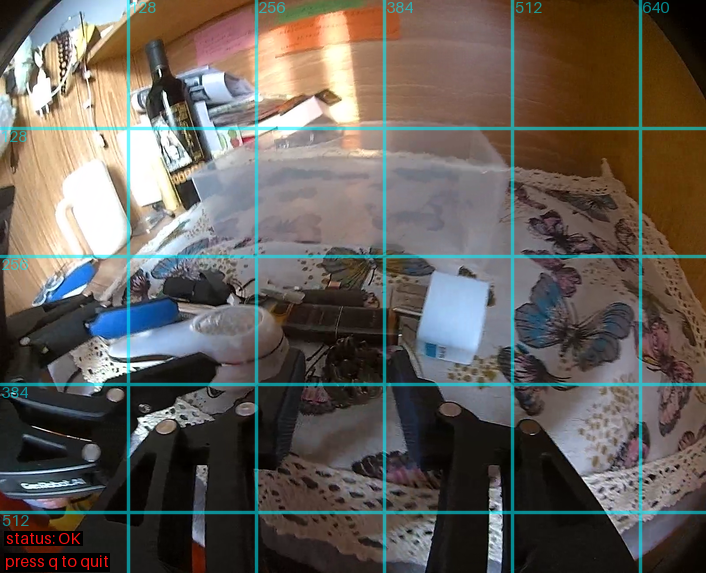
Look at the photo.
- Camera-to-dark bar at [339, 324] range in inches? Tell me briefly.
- It's roughly 5.6 inches from the lens.
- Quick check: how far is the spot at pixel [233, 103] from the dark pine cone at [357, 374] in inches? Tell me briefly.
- The distance is about 16.0 inches.
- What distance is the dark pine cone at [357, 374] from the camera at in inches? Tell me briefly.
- 5.0 inches from the camera.
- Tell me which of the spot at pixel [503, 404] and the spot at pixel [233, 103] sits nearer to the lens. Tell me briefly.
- the spot at pixel [503, 404]
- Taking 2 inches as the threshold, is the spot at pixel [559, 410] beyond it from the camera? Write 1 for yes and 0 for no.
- 1
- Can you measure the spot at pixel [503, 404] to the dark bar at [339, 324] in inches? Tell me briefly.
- Somewhere around 3.7 inches.
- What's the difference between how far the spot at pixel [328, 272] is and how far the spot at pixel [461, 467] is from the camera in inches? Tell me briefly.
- Roughly 5.4 inches.
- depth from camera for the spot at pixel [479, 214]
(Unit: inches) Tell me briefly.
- The depth is 6.0 inches.
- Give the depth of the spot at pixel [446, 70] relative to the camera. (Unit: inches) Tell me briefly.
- It's 10.8 inches away.
